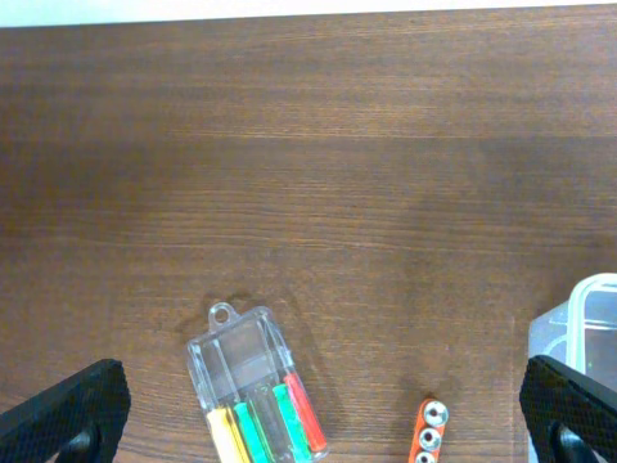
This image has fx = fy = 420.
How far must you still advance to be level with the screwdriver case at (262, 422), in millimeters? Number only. 137
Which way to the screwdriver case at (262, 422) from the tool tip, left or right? left
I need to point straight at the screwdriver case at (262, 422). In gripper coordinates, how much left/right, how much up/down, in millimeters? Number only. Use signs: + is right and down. -46, 180
